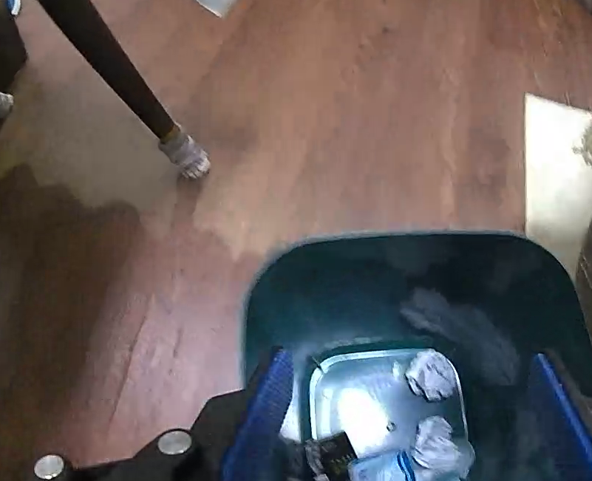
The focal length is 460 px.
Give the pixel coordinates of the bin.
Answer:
[420, 267]

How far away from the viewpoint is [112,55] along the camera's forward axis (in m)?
0.450

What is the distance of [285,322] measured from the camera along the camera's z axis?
37.7cm

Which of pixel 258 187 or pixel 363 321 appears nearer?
pixel 363 321

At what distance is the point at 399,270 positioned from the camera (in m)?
0.346

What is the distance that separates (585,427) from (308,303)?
31.9 centimetres

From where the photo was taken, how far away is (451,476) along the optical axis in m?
0.450

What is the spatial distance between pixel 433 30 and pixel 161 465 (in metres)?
0.892

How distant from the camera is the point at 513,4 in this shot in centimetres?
82.5

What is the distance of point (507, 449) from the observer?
0.395 metres

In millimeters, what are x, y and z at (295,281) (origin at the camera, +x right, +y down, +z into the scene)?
(-1, 30, 334)

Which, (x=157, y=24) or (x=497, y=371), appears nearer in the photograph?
(x=497, y=371)

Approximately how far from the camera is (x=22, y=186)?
2.346 ft

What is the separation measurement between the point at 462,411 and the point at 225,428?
1.563 feet

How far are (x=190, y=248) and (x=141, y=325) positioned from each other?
126 mm

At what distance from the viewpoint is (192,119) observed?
73.3 centimetres

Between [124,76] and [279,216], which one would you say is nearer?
[124,76]

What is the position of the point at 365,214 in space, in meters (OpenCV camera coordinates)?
(0.096, -0.036, 0.624)
